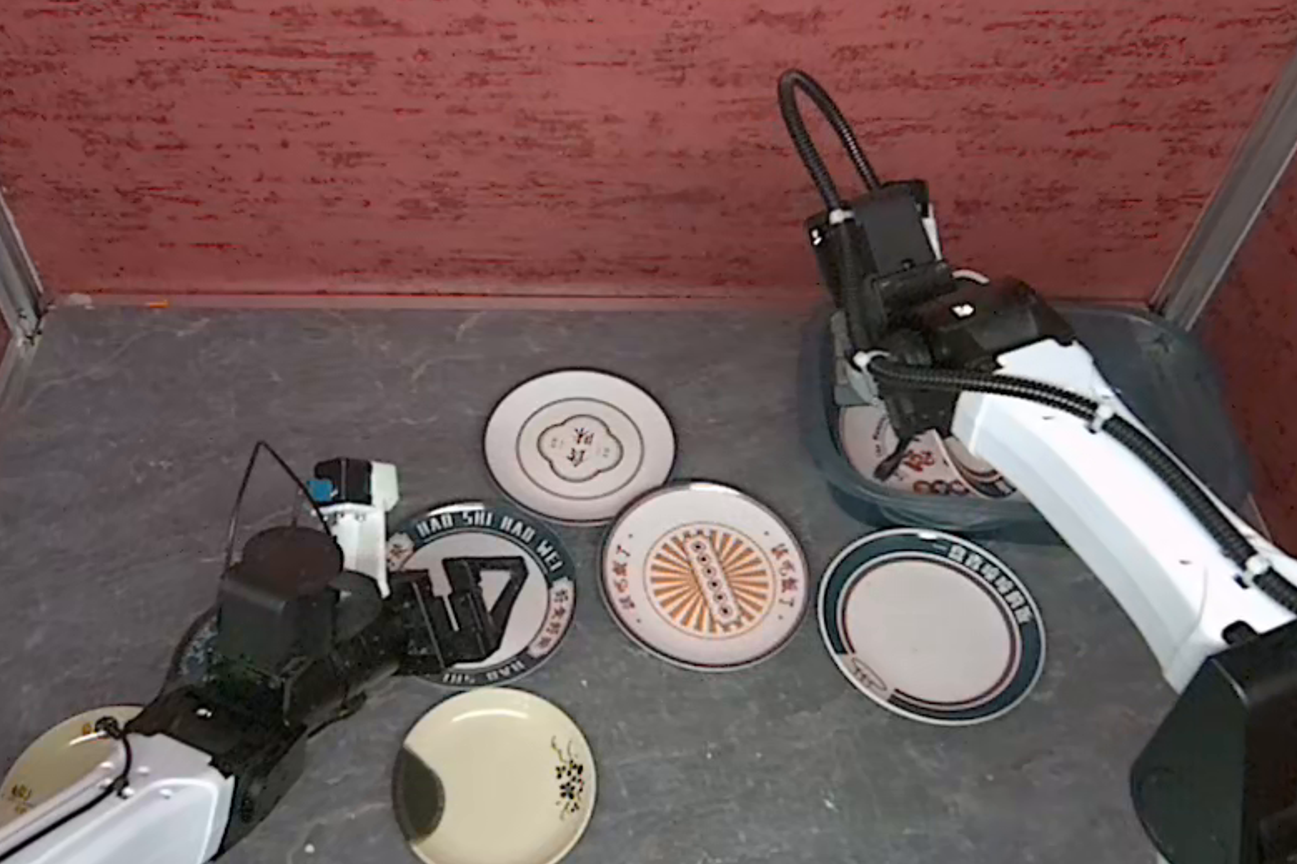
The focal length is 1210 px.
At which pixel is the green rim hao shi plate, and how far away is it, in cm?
(538, 623), 99.8 cm
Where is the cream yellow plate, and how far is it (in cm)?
(521, 779), 91.7 cm
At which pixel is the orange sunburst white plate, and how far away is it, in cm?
(693, 568), 103.6 cm
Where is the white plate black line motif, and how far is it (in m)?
(578, 441), 1.127 m
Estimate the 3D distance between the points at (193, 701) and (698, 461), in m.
0.575
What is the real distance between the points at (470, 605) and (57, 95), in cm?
66.0
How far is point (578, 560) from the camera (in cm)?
104.5
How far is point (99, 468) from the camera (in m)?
1.115
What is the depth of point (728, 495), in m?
1.084
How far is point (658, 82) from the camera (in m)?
1.072
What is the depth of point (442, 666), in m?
0.759
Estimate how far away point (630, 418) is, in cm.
114.5
